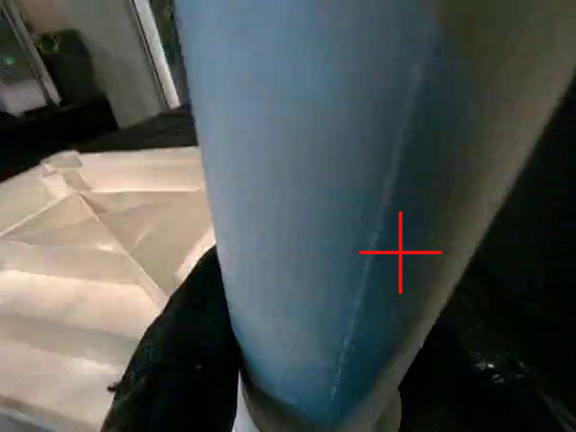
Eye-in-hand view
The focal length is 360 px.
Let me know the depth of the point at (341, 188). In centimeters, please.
4.4 centimetres or so.
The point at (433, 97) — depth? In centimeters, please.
Depth: 3.7 centimetres.
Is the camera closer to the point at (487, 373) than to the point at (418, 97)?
nope
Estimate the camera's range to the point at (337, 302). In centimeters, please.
Roughly 5.6 centimetres from the viewpoint.
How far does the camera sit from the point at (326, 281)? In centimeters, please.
It's 5.4 centimetres away.
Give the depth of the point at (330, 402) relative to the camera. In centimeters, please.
It's roughly 7.4 centimetres from the lens.
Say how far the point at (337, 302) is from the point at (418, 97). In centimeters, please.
My estimate is 3.3 centimetres.
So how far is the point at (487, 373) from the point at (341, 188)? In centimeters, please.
Around 4.9 centimetres, point to point.
